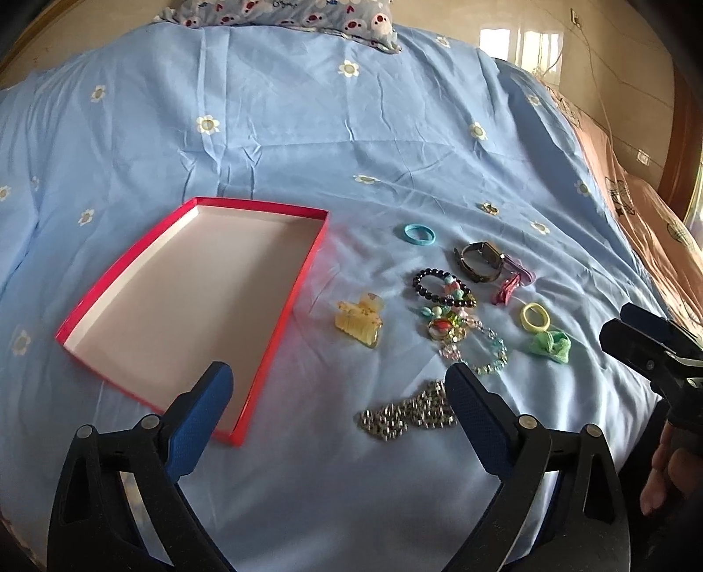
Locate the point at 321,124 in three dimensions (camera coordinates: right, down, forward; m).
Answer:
(-0.034, -0.334, 0.477)

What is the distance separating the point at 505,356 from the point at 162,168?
24.07 inches

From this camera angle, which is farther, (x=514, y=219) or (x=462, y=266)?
(x=514, y=219)

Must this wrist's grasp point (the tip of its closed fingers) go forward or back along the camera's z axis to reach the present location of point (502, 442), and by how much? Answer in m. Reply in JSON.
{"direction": "back", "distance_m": 0.072}

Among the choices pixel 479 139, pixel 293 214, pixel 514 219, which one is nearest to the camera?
pixel 293 214

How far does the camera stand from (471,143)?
1.658ft

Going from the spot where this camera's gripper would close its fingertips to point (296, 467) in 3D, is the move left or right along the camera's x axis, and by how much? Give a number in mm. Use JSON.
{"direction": "left", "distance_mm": 26}

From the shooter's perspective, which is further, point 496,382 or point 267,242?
point 267,242

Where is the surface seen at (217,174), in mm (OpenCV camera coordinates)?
(-229, -218, 445)

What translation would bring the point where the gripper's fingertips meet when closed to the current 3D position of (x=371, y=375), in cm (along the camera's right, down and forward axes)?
(2.4, 3.0, 6.5)

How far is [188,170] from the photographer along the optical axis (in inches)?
16.76

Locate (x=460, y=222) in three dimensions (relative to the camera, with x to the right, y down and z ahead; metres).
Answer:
(0.178, -0.098, 0.358)

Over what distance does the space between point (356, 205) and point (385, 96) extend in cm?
33.3

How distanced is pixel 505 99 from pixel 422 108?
1.054 feet

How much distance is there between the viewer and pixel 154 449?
0.050 meters

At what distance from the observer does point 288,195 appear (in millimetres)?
390

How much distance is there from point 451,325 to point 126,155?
0.642 meters

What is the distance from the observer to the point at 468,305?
0.247 meters

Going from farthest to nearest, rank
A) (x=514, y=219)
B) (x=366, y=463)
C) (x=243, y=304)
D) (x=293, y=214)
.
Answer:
(x=514, y=219) → (x=293, y=214) → (x=243, y=304) → (x=366, y=463)

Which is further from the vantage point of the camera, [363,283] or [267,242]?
[267,242]

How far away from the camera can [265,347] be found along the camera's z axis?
210mm

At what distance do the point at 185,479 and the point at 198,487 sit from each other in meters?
0.011

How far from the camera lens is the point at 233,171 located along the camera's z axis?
0.451 meters

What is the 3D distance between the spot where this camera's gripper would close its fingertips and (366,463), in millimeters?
79

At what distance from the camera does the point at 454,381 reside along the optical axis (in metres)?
0.098

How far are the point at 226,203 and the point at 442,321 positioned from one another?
1.055ft

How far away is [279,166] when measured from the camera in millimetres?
461
